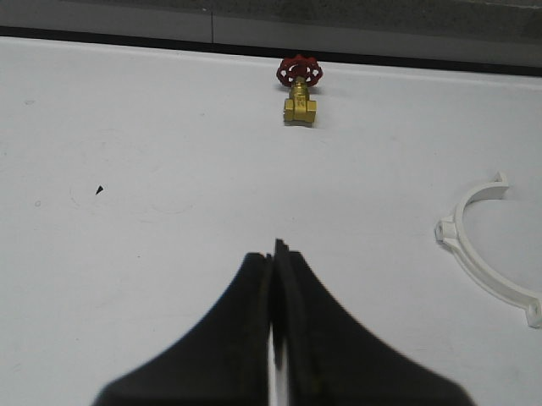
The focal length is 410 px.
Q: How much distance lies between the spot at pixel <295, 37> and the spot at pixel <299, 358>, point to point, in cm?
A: ~50.0 cm
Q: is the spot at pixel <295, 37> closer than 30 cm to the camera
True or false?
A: false
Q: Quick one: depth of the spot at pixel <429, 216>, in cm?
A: ~39.2 cm
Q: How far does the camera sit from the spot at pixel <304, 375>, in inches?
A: ~2.4 in
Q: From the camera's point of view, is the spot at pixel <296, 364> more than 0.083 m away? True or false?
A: false
